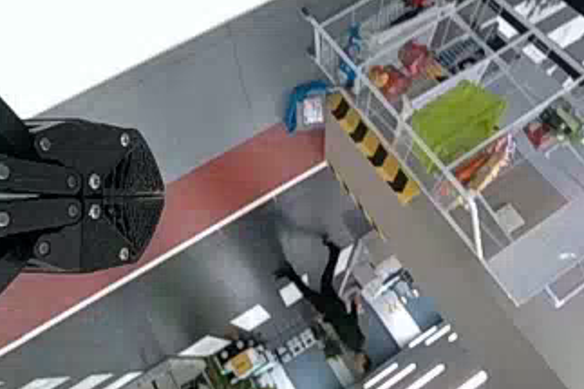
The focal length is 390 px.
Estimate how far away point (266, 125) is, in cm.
229.6
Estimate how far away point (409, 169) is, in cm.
170.1
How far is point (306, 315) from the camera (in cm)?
1086.1
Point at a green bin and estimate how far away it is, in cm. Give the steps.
Pixel: (458, 123)
Opposite edges: (426, 141), (498, 96)
Size in the image = sqrt((498 - 426)**2 + (141 - 96)**2) = 85 px
Real size ~ 33.5 cm
Distance from the camera = focal length * real size / size in the image = 390 * 33.5 / 85 = 153.7 cm
